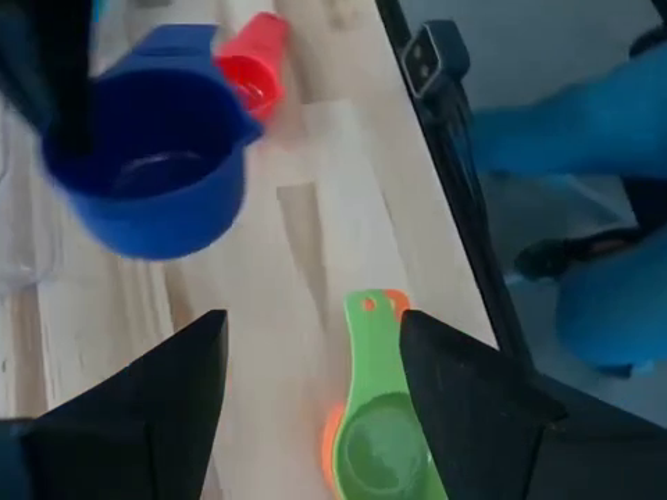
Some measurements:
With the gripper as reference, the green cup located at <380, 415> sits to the right.
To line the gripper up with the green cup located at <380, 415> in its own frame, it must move 13 cm down.
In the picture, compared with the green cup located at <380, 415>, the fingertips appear higher.
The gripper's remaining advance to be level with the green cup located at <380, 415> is 12 cm.
